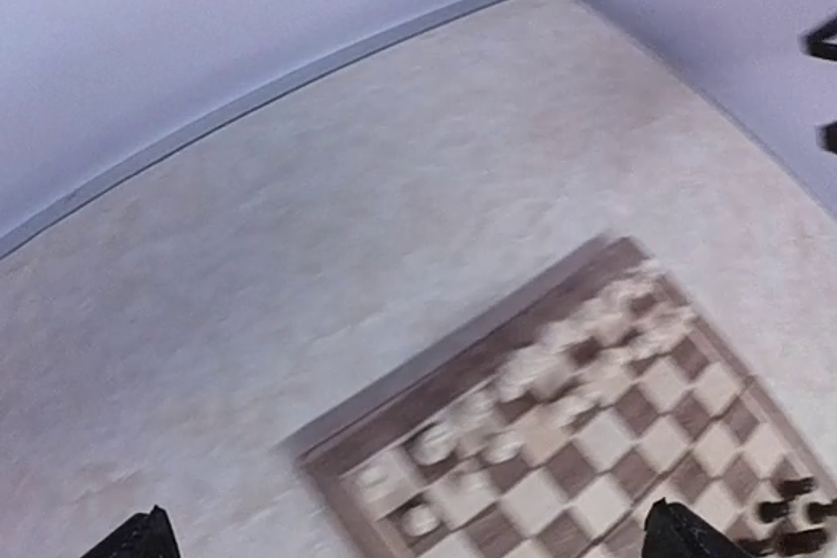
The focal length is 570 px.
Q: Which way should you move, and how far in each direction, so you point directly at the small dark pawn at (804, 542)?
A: Move 26.9 cm to the right and 20.2 cm down.
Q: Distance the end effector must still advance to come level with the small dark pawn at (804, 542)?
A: 10.8 cm more.
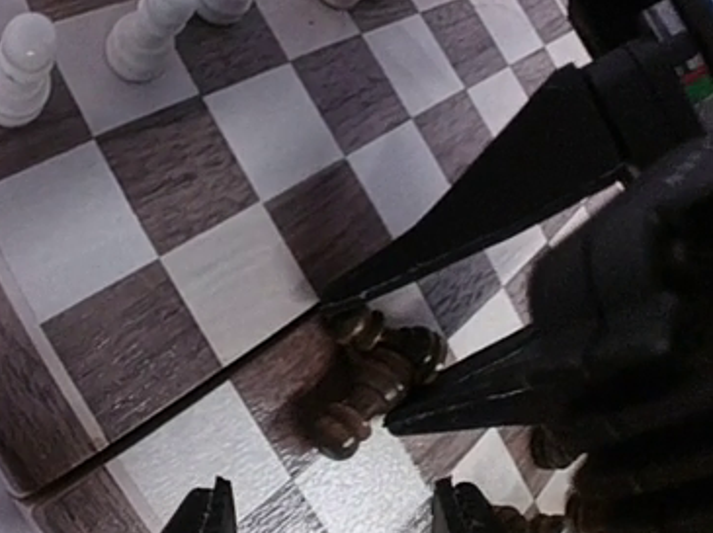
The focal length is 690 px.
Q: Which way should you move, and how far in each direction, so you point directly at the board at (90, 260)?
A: Move 4.9 cm to the left and 1.0 cm up.
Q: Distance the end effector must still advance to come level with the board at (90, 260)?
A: 5.3 cm more.
